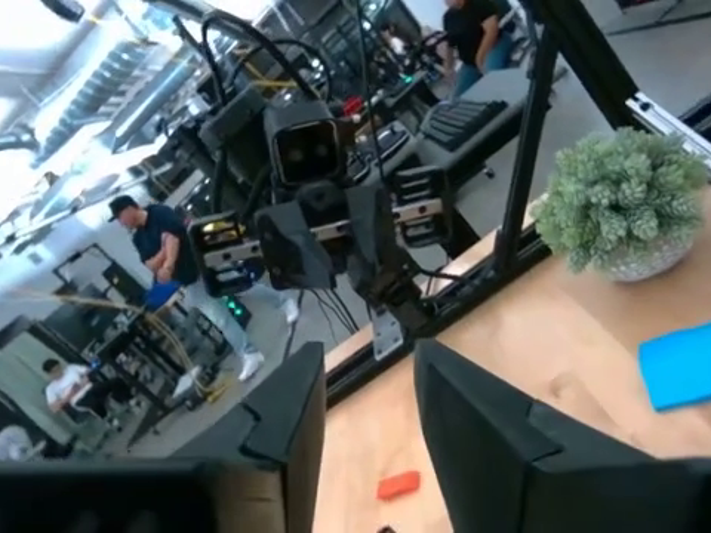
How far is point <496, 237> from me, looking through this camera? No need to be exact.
65 centimetres
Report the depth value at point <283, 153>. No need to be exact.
33 centimetres
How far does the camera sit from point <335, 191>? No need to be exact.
34 centimetres
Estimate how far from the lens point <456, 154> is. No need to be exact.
110 centimetres
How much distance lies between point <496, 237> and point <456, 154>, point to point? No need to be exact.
50 centimetres
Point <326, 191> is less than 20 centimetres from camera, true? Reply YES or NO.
NO
